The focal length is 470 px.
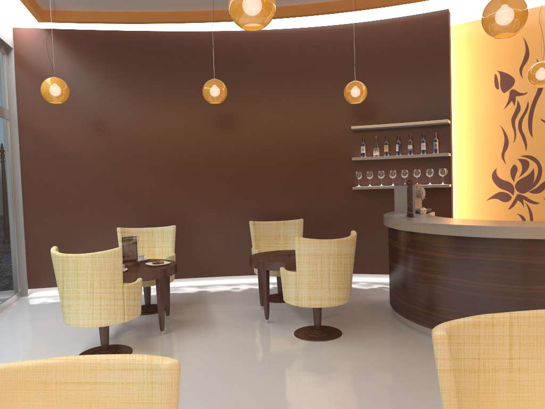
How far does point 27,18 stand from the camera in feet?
21.3

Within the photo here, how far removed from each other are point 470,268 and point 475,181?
3395 millimetres

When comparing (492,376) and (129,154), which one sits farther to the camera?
(129,154)

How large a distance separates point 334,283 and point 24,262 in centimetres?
475

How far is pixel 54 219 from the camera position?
22.4ft

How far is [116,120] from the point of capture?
22.7 ft

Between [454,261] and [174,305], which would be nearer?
[454,261]

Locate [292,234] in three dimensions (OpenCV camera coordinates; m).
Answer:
(0.28, 0.41, 6.40)

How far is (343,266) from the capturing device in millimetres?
4387

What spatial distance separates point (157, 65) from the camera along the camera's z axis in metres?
6.98

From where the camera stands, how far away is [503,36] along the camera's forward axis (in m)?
3.42

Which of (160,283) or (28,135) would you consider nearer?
(160,283)

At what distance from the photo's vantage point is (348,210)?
7.06 meters

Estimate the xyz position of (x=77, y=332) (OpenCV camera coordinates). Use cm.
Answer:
(-207, 136, 500)

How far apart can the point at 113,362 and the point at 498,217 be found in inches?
262

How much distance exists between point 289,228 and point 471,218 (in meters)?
2.89

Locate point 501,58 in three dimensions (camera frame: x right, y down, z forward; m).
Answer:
(3.29, -2.10, 6.79)

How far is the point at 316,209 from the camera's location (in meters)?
7.14

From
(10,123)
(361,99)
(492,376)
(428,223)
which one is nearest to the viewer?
(492,376)

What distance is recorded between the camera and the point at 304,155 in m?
7.12

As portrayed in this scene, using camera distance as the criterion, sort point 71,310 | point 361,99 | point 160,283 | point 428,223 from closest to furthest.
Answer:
1. point 71,310
2. point 428,223
3. point 160,283
4. point 361,99

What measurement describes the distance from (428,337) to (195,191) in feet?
13.2

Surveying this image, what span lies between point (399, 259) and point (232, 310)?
2081 millimetres
